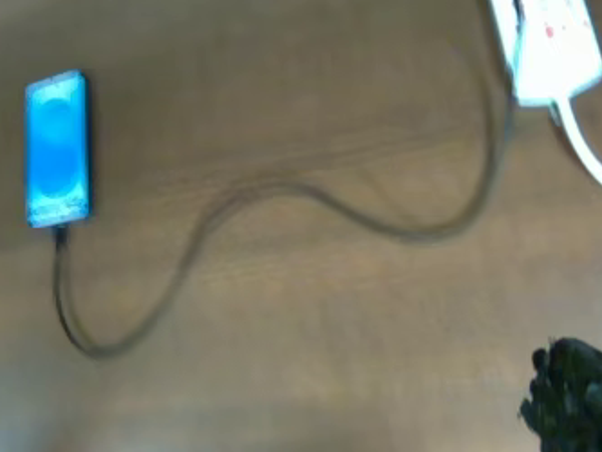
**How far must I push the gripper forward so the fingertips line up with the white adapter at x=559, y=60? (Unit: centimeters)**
Around 36.4 centimeters to go.

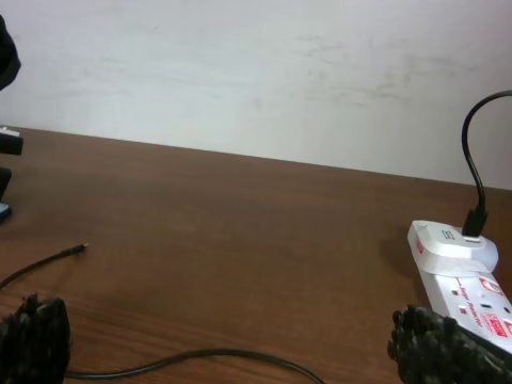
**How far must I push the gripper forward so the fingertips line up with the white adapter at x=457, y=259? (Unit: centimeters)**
Around 19.7 centimeters to go.

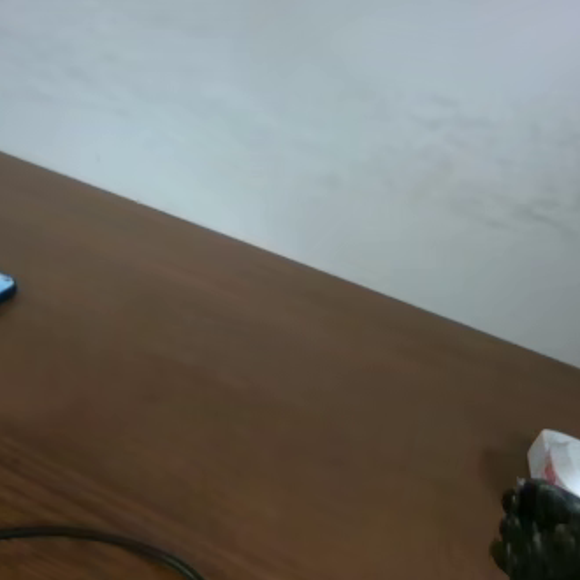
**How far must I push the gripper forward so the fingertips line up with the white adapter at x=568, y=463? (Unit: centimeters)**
Around 19.5 centimeters to go.

